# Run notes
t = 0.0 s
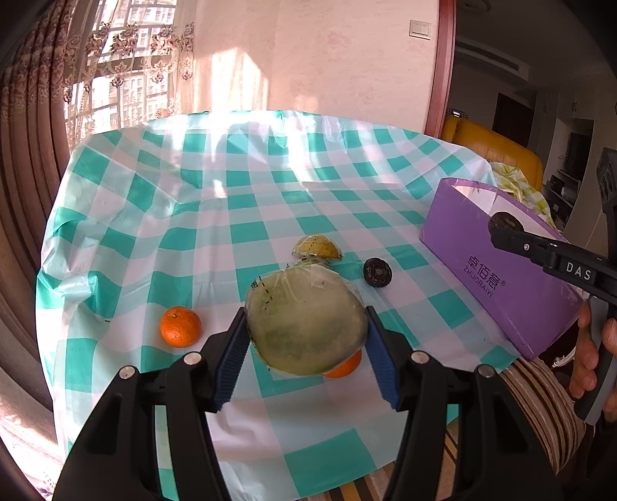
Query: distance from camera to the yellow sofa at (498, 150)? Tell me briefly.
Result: Estimated at 104.0 cm.
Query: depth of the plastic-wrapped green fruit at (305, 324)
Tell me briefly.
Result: 9.9 cm from the camera.
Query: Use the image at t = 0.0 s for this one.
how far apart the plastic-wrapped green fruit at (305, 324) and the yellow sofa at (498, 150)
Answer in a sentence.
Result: That's roughly 168.4 cm.
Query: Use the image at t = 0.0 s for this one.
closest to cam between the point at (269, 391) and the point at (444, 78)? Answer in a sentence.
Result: The point at (269, 391) is closer.
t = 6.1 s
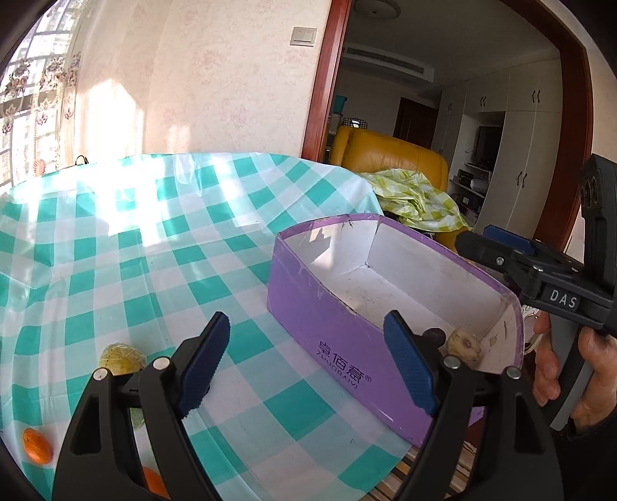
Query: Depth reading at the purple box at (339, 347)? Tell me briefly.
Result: Roughly 21.7 cm.
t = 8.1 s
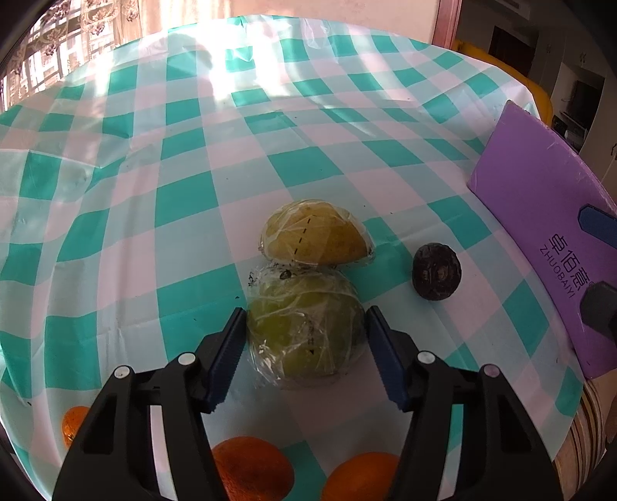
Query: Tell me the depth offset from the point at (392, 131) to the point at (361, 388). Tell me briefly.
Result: -17.7 cm.
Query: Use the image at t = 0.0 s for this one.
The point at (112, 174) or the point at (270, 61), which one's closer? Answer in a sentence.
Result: The point at (112, 174) is closest.
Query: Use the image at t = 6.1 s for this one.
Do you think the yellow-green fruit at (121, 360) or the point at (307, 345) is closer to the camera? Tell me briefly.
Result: Going with the yellow-green fruit at (121, 360).
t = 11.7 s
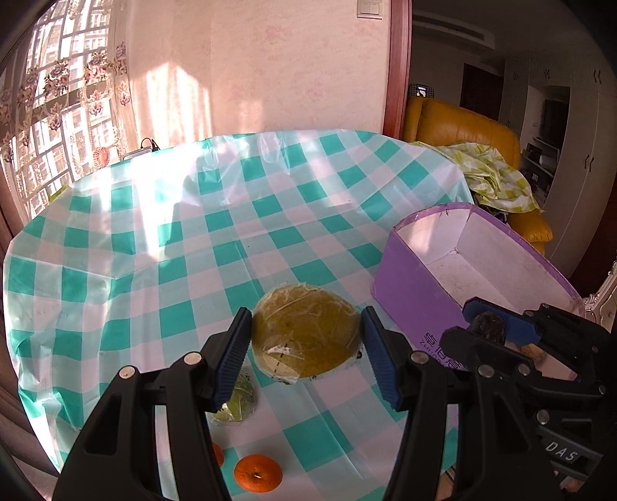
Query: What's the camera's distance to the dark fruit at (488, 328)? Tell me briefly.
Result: Maybe 9.2 cm.
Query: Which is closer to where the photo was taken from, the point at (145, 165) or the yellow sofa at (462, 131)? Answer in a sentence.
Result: The point at (145, 165) is the nearer one.
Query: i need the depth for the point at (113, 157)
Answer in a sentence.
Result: The point at (113, 157) sits about 94.0 cm away.
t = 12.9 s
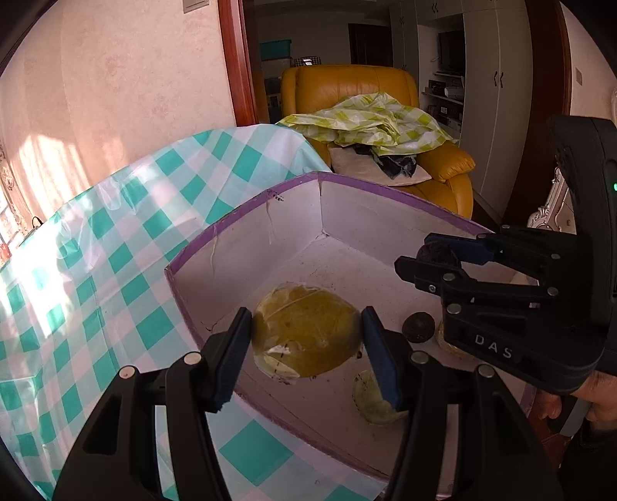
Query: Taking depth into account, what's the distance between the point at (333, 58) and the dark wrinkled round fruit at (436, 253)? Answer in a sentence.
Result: The distance is about 475.1 cm.
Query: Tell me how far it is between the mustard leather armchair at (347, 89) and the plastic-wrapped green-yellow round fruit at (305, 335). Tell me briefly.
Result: approx 136.4 cm
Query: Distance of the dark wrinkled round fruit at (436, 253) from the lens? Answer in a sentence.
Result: Its depth is about 14.5 cm.
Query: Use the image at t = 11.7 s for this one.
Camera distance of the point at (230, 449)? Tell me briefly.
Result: Looks like 17.7 cm.
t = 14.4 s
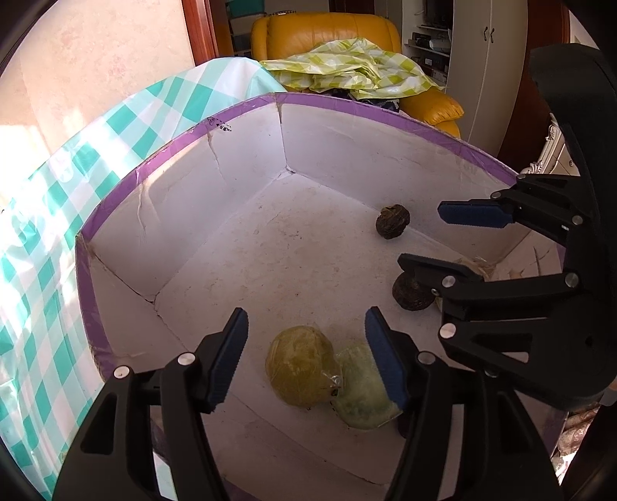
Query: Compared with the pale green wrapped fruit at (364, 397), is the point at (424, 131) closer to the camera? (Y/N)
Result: N
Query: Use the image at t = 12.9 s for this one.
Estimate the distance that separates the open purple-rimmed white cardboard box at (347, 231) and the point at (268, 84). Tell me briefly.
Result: 379.8 cm or so.
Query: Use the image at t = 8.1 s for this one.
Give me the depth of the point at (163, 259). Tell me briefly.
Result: Depth: 14.5 cm.
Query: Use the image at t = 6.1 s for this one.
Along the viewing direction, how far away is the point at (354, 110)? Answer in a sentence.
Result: It's roughly 398.5 cm from the lens.
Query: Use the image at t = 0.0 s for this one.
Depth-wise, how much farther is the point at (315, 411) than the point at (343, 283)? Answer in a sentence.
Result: The point at (315, 411) is farther by 4.7 cm.
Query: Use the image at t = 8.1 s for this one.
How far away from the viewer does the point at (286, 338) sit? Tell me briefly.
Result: Estimated at 9.3 cm.
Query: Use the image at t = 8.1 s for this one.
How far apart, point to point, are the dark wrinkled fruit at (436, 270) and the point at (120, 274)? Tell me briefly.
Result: 21.3 cm
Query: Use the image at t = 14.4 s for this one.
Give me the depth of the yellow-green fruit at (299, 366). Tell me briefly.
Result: Roughly 13.7 cm from the viewpoint.
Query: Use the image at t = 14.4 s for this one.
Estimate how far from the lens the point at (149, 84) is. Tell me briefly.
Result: Maybe 46.6 cm.
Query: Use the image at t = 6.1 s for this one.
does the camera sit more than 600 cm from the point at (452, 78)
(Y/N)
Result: N
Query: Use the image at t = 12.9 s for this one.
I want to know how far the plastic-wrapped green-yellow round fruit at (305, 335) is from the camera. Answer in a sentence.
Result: The plastic-wrapped green-yellow round fruit at (305, 335) sits about 9.8 cm away.
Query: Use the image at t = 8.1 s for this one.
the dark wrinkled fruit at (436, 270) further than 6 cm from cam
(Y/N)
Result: Y
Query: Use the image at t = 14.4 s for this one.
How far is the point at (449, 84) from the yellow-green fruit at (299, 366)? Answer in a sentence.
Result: The distance is about 231.8 cm.
